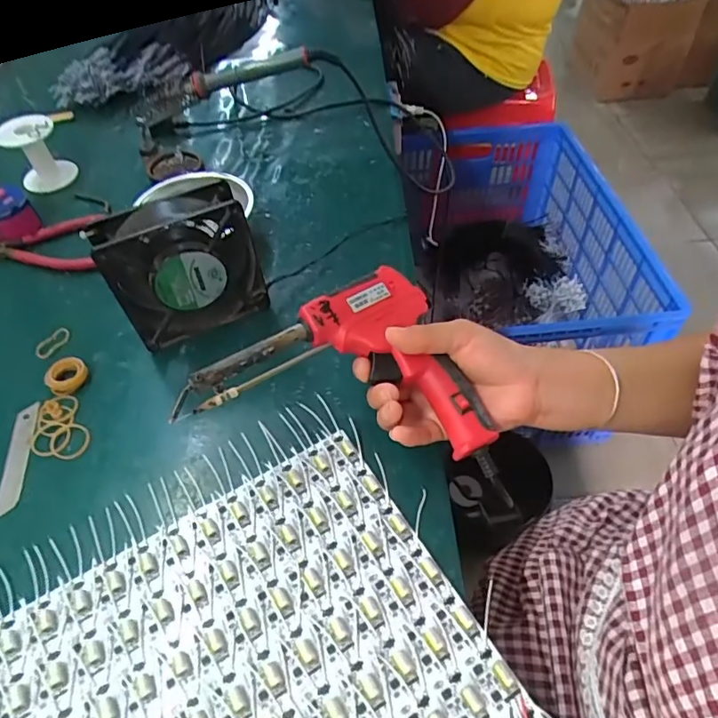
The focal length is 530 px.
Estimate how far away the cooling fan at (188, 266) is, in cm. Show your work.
Opposite edges: (109, 289), (251, 233)
Actual size ≈ 13.4 cm
Apparent size = √((251 - 109)² + (289 - 233)²) = 153 px
Depth = focal length × actual size / apparent size = 530 × 13.4 / 153 = 46.4 cm
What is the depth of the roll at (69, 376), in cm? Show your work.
Opposite edges: (44, 376), (89, 376)
Actual size ≈ 3.9 cm
Apparent size = 89 - 44 = 45 px
Depth = focal length × actual size / apparent size = 530 × 3.9 / 45 = 45.9 cm
